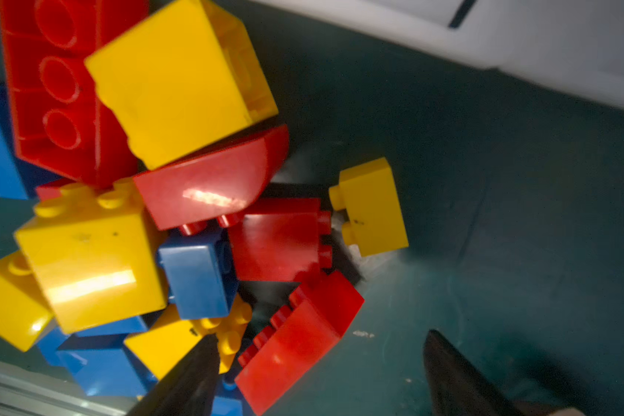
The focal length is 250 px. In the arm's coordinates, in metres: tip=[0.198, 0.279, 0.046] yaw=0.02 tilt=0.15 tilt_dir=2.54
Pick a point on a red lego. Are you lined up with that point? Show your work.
Red lego: at (296, 342)
Where the gripper would land: (314, 335)
Error right in the picture ≈ -0.008 m
Error up in the picture ≈ -0.006 m
Picture right, in the arm's axes = (cos(yaw), sin(yaw)) = (cos(0.02), sin(0.02)) = (1.000, 0.020)
Picture up, in the arm's axes = (-sin(yaw), cos(yaw)) = (-0.020, 1.000)
Move = error right * picture right + error up * picture up = -0.008 * (1.000, 0.020) + (-0.006) * (-0.020, 1.000) = (-0.008, -0.006) m
New position = tip + move = (0.198, 0.279) + (-0.008, -0.006) = (0.190, 0.273) m
Distance to move = sqrt((-0.008)^2 + (-0.006)^2) = 0.010 m
Lined up (within 0.02 m)? 0.010 < 0.02, so yes
